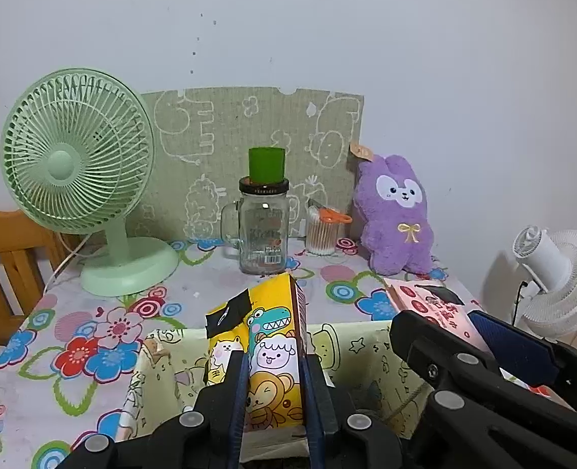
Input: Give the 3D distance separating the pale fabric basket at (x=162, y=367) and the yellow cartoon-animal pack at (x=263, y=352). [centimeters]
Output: 12.9 centimetres.
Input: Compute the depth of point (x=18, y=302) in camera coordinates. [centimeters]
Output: 53.5 centimetres.
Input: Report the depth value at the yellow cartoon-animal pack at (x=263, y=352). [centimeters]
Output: 11.3 centimetres.
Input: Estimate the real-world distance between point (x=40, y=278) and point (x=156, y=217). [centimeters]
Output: 33.7 centimetres.
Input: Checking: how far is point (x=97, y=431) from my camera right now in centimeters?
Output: 20.1 centimetres.
